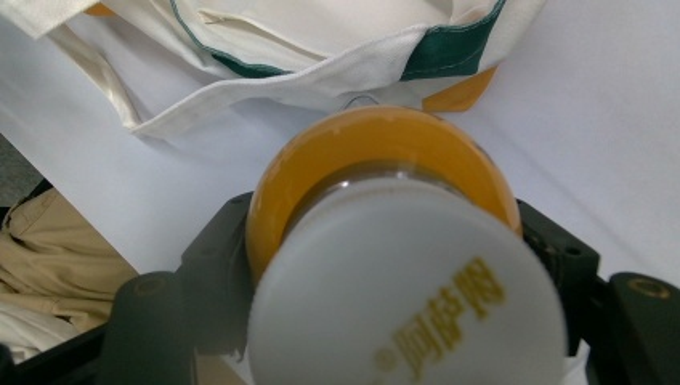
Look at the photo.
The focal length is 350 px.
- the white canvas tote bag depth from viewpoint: 0.21 meters.
